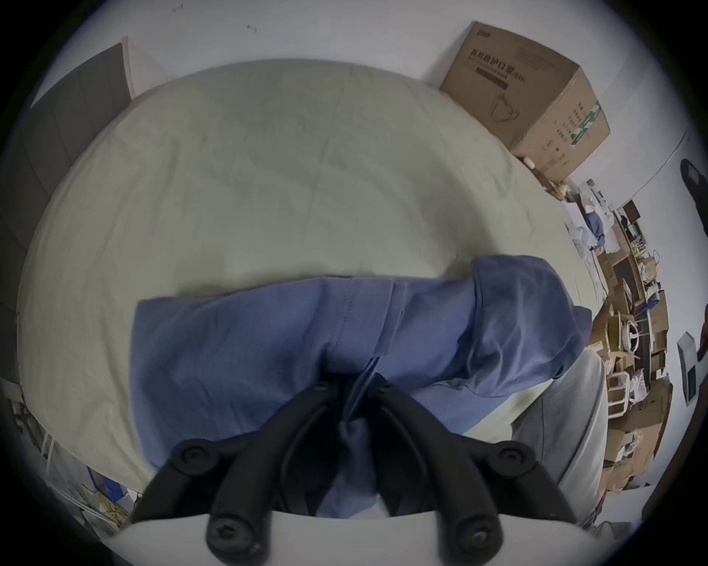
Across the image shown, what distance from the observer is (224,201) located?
0.549 ft

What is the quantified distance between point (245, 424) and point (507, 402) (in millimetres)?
252

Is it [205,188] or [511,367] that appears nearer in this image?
[511,367]

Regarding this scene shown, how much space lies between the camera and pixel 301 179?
0.197 m

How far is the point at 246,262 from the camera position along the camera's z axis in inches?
5.99

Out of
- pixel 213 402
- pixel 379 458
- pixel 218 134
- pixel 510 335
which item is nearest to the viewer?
pixel 379 458

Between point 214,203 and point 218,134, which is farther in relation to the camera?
point 218,134

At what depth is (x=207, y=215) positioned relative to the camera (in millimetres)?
158

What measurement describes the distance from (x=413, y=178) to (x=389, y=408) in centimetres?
26.1

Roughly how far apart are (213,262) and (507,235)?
1.216 feet

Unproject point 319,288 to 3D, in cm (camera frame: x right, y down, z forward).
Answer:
(-2.2, 0.3, 13.3)

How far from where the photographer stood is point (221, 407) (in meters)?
0.101

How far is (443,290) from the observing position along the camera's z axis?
0.161 metres

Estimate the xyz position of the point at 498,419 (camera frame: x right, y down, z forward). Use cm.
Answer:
(15.5, 14.6, 16.0)

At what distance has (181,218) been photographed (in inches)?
5.90

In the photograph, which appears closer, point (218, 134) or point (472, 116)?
point (218, 134)

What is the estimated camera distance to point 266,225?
0.553 feet

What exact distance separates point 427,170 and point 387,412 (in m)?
0.302

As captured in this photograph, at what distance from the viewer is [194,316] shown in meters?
0.113

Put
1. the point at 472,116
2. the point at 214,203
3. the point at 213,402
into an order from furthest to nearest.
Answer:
the point at 472,116, the point at 214,203, the point at 213,402

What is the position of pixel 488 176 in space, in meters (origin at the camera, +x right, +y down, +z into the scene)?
(0.262, -0.210, 0.321)

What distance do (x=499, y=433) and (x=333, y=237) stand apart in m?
0.274

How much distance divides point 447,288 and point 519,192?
1.324ft
